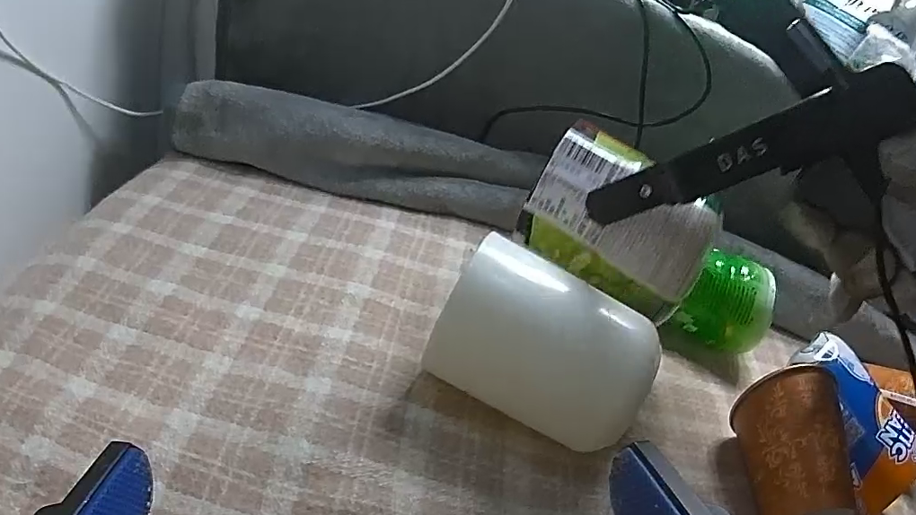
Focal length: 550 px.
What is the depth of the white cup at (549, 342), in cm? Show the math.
True size ≈ 6.6 cm
Endpoints: (510, 416), (583, 281)
Size in pixels = √((583 - 510)² + (416 - 281)²) = 153 px
Distance from the camera = focal length · true size / size in pixels = 550 · 6.6 / 153 = 23.7 cm
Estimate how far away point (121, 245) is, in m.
0.288
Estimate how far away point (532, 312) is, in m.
0.218
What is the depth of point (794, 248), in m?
0.383
